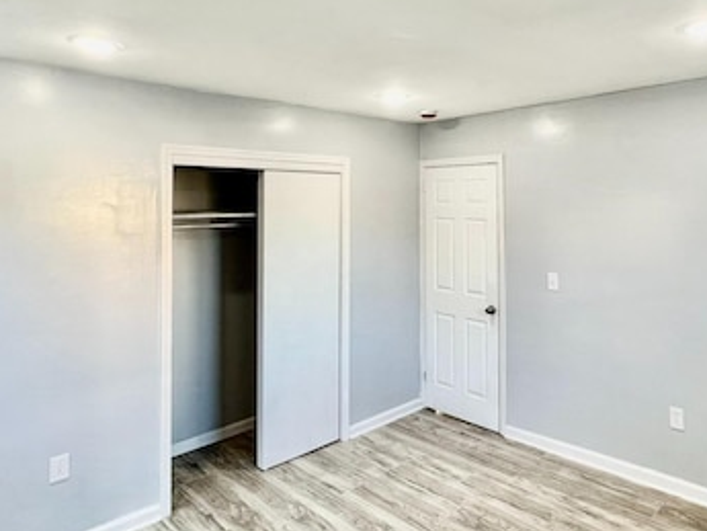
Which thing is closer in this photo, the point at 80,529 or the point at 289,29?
the point at 289,29

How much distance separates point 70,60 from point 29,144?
0.44 metres

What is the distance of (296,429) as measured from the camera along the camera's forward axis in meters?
3.90

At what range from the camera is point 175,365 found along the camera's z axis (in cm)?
407

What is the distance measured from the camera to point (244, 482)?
3.64 m

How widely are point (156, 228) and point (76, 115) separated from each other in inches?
27.2

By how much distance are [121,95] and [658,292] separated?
319 centimetres

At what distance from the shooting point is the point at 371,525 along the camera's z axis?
3.03 metres

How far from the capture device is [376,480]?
11.5 feet

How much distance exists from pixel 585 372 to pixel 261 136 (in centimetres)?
260

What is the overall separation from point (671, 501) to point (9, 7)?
3.84 meters

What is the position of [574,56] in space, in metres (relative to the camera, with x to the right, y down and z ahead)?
(1.05, -0.99, 2.26)

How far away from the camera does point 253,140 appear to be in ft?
11.4

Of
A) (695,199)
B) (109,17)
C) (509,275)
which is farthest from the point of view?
(509,275)

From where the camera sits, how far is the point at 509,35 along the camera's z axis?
2.01 meters

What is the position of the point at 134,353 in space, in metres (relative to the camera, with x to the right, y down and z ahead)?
(-1.12, 0.43, 3.15)

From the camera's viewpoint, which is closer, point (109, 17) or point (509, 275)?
point (109, 17)

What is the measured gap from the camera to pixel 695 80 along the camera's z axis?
2.59 m

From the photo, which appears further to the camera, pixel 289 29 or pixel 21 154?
pixel 21 154

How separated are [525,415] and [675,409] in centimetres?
107

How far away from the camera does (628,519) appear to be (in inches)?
111

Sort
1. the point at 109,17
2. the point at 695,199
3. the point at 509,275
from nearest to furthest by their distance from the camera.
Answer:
the point at 109,17 → the point at 695,199 → the point at 509,275

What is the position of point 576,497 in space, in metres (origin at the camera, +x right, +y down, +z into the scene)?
(1.30, 1.30, 3.08)
